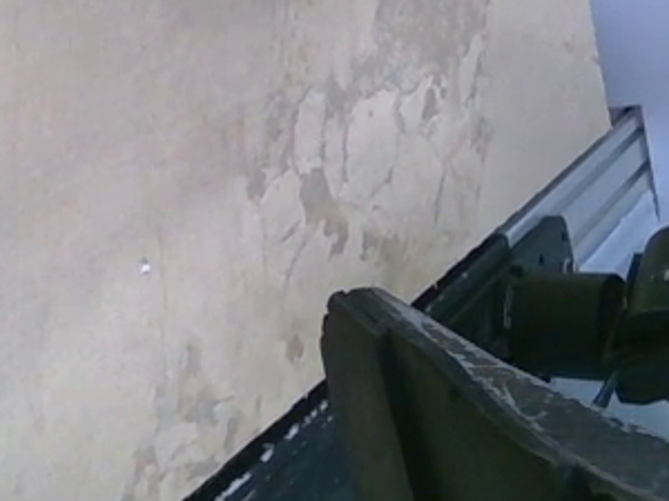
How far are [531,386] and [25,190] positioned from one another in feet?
0.826

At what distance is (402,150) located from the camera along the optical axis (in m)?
0.547

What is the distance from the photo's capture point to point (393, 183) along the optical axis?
1.763 ft

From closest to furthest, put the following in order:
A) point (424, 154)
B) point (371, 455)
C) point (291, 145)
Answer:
point (371, 455) < point (291, 145) < point (424, 154)

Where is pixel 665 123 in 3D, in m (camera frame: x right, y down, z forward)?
(0.258, -0.105, 0.833)

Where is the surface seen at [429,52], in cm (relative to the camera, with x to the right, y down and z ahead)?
(5.3, -11.6, 57.4)

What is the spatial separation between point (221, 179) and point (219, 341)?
2.75 inches

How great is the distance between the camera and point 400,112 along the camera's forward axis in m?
0.544

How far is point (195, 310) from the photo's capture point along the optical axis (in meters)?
0.404

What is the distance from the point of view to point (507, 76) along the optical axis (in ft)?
2.156

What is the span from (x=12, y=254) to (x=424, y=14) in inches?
12.83

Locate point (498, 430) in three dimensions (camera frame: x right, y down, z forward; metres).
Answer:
(0.015, 0.018, 0.104)

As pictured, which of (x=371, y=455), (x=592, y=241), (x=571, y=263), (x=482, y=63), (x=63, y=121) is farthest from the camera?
(x=592, y=241)

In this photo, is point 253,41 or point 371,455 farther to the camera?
point 253,41

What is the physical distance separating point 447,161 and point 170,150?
238 millimetres

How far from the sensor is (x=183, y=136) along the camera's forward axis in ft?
1.299

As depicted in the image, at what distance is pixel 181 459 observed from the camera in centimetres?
39.7

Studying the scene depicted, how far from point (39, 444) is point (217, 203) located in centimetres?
13.1

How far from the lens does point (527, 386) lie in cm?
11.4

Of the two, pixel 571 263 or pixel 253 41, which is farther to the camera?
pixel 571 263

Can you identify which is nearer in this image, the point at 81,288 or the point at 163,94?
the point at 81,288

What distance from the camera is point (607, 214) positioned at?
2.568 ft

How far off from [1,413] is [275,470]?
156 mm
